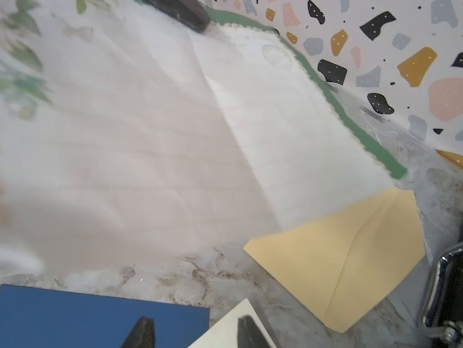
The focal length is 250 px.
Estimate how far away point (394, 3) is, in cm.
36.2
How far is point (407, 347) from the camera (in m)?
0.26
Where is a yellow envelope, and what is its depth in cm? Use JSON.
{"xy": [341, 260], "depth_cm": 29.8}
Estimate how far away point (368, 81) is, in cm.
44.2
